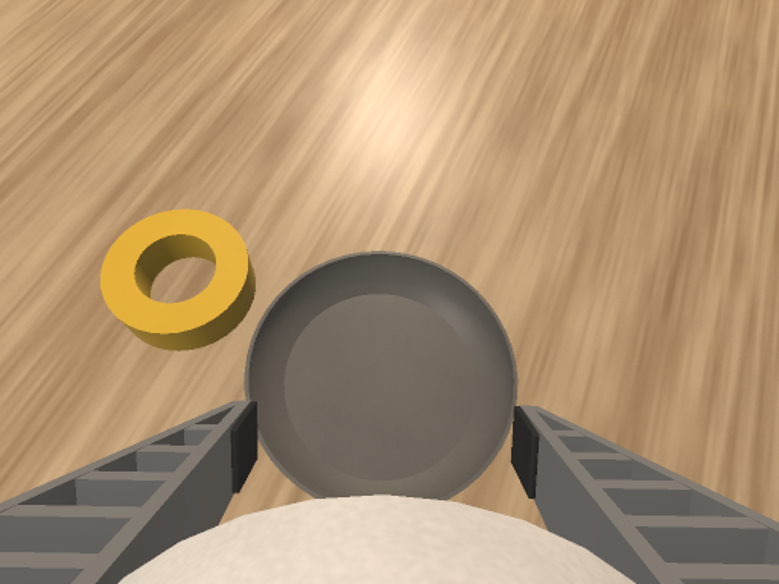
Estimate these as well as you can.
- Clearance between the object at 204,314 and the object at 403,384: 1.3 cm
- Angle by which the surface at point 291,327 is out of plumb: 51 deg
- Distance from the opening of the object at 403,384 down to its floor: 1.5 cm
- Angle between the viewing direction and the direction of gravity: 27 deg
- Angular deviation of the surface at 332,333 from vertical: 90 deg
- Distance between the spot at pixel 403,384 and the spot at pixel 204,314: 8.3 cm
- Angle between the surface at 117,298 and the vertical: 90 deg
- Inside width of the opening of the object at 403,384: 10.0 cm
